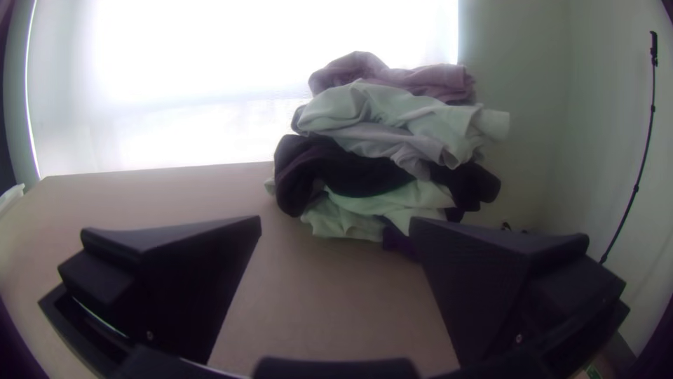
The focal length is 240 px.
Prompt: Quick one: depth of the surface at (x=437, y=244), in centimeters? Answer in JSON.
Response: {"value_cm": 8.0}

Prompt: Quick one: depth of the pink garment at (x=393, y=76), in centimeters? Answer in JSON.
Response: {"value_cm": 29.0}

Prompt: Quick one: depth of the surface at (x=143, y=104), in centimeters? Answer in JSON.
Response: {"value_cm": 53.2}

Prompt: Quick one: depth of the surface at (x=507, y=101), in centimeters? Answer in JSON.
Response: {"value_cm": 80.6}

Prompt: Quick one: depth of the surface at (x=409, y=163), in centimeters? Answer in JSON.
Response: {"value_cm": 22.6}

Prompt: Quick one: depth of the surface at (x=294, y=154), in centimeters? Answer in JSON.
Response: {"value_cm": 33.7}

